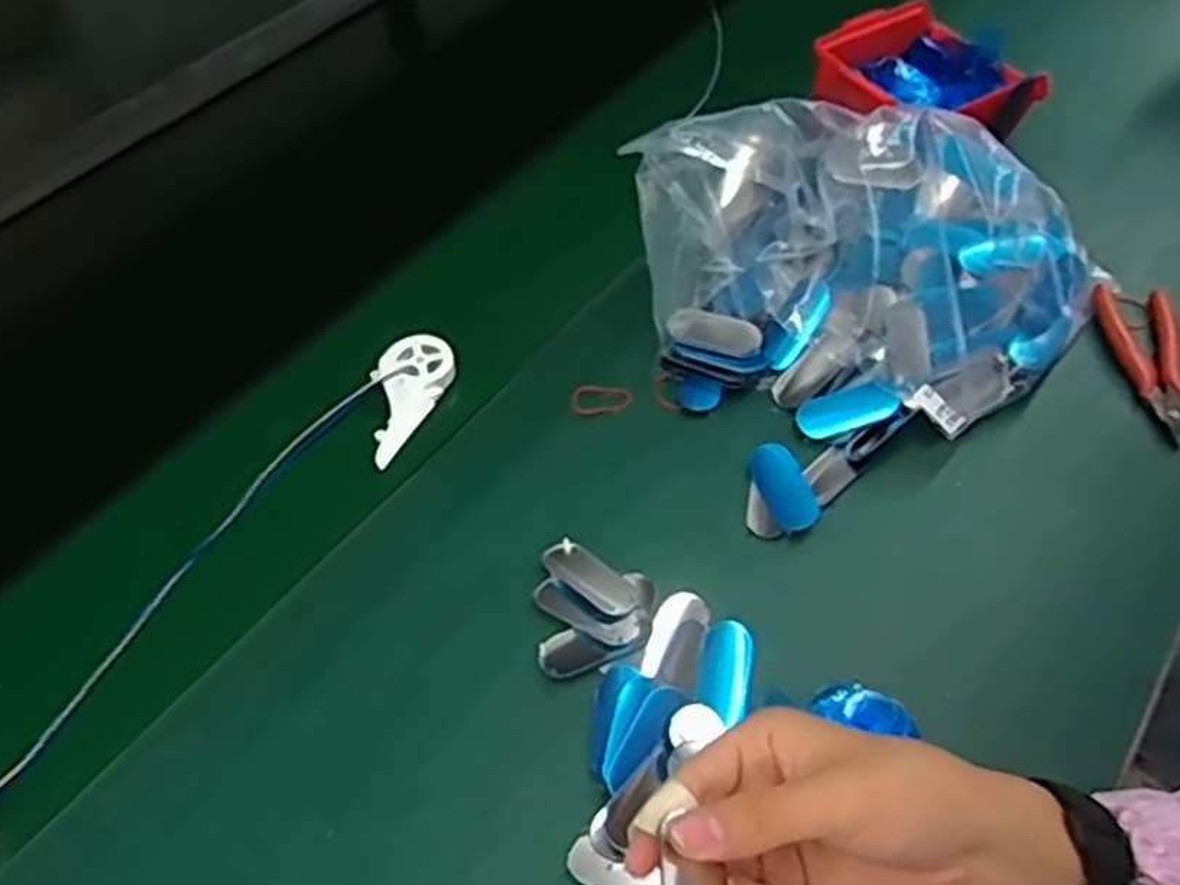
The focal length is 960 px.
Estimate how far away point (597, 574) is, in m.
0.501
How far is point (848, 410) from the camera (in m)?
0.560
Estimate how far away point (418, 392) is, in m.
0.575
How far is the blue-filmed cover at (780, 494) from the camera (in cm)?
54.1
